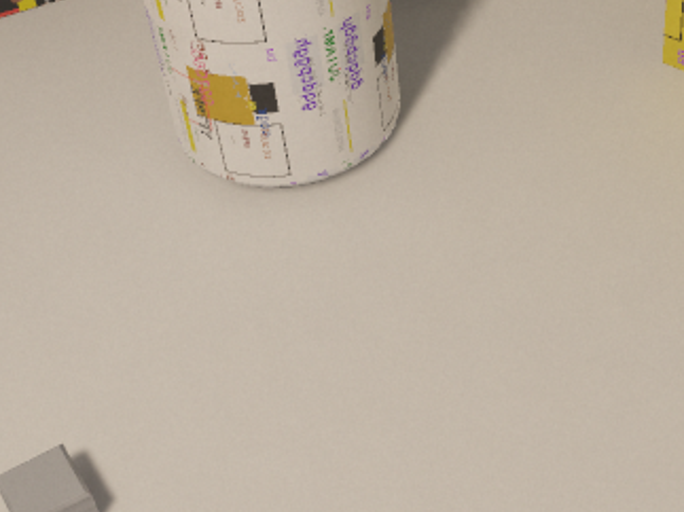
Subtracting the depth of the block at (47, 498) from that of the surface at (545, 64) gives 12.2 centimetres.
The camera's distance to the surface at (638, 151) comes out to 44.9 centimetres.
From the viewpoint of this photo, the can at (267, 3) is 40.2 centimetres away.
